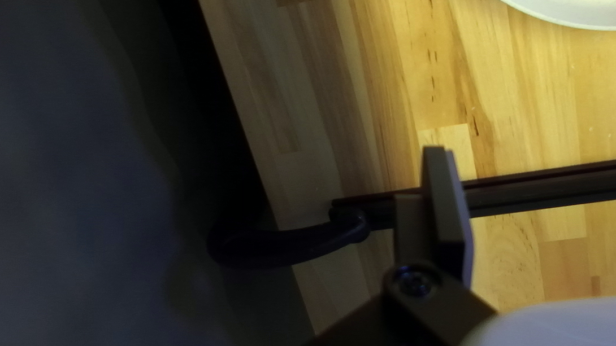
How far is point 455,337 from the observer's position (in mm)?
90

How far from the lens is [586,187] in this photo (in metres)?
0.387

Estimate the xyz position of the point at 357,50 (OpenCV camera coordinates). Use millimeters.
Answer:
(33, -80, 389)

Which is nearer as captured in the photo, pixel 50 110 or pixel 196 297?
pixel 50 110

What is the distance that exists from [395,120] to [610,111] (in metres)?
0.140

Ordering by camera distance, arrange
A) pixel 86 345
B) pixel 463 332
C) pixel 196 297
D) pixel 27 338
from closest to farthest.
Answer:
pixel 463 332, pixel 27 338, pixel 86 345, pixel 196 297

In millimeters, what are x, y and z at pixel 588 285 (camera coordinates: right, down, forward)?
(213, 85, 437)

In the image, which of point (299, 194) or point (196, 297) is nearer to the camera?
point (299, 194)

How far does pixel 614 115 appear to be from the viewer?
1.220 feet

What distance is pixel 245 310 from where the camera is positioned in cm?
57.7

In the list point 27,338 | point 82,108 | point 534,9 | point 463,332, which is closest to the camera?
point 463,332

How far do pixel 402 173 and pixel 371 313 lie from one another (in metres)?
0.327

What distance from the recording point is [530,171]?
1.322 ft

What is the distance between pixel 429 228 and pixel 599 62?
0.973 ft

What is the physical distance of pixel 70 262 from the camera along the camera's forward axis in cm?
40.0

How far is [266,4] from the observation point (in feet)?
1.273

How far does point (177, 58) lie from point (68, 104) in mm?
139

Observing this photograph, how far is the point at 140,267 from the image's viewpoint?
459 mm

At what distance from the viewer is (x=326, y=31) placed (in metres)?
0.388

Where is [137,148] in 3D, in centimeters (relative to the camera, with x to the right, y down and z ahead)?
(-12.9, -1.9, 47.7)

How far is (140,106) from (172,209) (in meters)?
0.086

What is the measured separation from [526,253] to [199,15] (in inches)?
11.42

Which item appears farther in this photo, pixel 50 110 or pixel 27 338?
pixel 50 110
